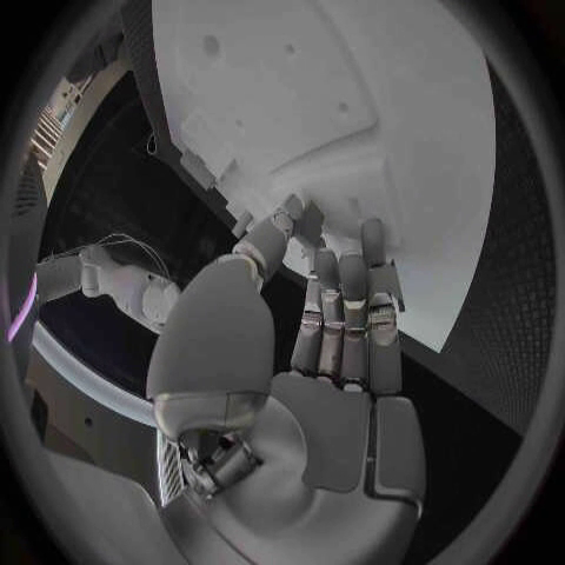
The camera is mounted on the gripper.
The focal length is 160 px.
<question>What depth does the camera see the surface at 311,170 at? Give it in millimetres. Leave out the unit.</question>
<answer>105</answer>
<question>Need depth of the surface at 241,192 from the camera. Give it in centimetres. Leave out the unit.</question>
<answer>22.8</answer>
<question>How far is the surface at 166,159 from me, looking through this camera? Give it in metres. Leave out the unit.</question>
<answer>0.393</answer>
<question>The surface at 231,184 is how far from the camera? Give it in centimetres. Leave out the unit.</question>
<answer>22.9</answer>
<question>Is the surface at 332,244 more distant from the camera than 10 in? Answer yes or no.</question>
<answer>No</answer>
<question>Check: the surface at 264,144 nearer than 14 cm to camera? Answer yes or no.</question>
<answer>Yes</answer>
